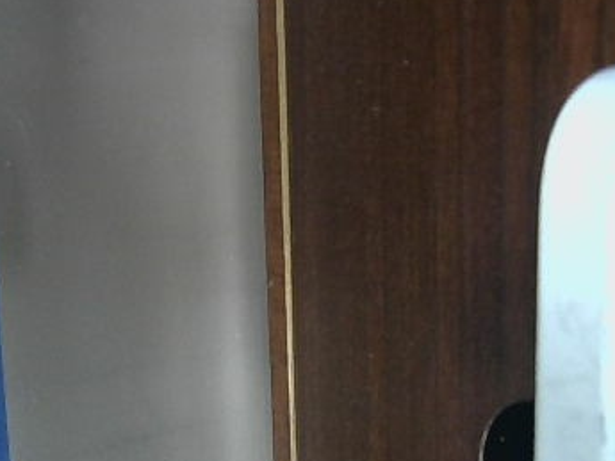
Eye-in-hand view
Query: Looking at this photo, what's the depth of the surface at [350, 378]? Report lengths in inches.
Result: It's 9.0 inches away.
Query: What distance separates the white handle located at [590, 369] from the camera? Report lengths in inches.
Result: The depth is 4.5 inches.
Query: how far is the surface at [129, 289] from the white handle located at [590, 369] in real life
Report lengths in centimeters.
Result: I get 15.6 centimeters.
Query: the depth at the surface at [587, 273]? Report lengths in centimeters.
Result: Depth: 11.4 centimeters.
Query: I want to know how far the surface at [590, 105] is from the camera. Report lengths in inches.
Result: Roughly 4.5 inches from the viewpoint.
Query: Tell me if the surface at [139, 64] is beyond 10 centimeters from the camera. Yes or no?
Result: yes
